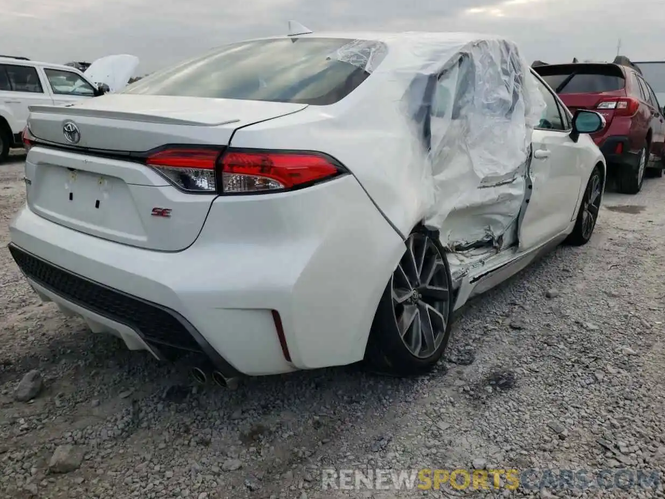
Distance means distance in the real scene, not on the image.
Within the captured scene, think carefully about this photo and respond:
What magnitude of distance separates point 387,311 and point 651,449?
1122 millimetres

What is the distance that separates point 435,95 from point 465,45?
0.50 meters

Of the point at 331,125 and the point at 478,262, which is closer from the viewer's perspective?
the point at 331,125

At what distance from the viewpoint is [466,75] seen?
9.32 ft

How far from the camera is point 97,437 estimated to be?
2.14 m

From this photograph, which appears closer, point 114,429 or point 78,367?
point 114,429

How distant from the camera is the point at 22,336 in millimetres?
2909

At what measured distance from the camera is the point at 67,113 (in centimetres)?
216

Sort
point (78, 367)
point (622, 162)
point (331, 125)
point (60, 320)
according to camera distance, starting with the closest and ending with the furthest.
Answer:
point (331, 125) → point (78, 367) → point (60, 320) → point (622, 162)

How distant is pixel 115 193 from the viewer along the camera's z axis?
1.97 metres

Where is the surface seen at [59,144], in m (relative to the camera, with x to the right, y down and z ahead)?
(-1.07, -0.41, 2.18)

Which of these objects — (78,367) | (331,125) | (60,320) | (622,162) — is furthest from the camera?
(622,162)

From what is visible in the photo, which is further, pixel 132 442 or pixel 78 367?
pixel 78 367

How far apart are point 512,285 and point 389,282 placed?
6.38 feet

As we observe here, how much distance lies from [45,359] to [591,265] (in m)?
3.76

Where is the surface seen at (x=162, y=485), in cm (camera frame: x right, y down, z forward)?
(-59, 81, 191)

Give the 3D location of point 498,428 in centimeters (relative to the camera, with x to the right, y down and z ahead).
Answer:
(67, 72, 224)

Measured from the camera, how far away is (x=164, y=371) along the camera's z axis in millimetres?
2600

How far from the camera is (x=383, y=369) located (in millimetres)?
2431

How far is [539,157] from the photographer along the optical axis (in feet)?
11.3

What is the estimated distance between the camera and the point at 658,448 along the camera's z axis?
2108mm

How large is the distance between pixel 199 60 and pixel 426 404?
6.59 feet

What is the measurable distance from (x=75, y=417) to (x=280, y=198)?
1.32m
